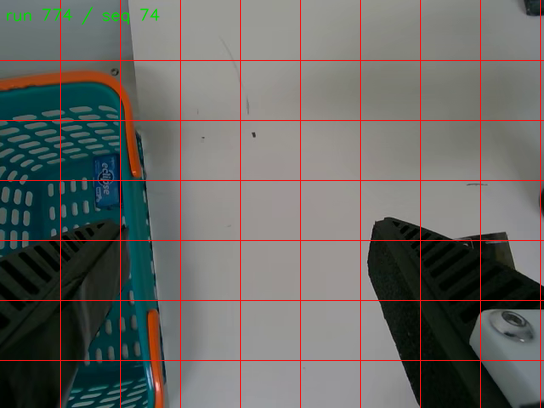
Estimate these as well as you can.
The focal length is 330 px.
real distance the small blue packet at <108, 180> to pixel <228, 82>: 0.242 meters.
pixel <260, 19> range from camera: 0.404 meters.
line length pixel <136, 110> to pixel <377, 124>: 0.282 meters.
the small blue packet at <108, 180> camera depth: 0.489 meters.
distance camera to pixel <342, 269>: 0.353 meters.
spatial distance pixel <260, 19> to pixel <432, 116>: 0.237 meters.
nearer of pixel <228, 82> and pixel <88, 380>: Pixel <228, 82>.
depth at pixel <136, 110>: 0.389 meters.
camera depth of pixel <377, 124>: 0.381 meters.
